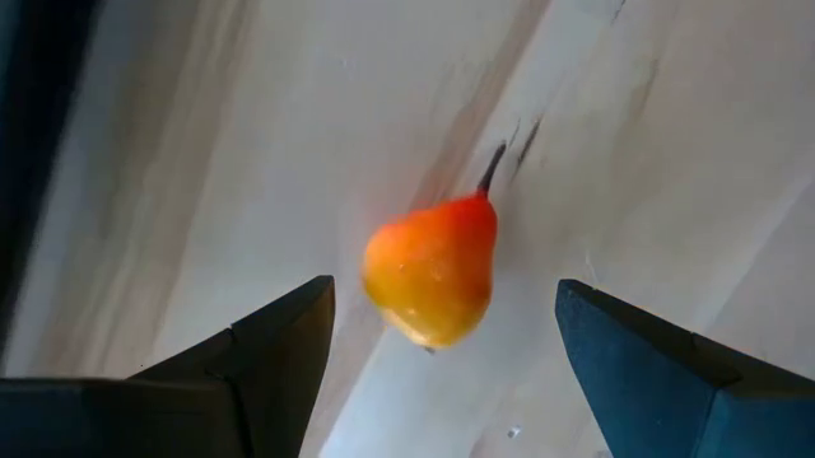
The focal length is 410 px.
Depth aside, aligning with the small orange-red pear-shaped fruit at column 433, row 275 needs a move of 0.5 centimeters to the left and 1.7 centimeters up.
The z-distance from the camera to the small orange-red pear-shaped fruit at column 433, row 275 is 8.7 centimeters.
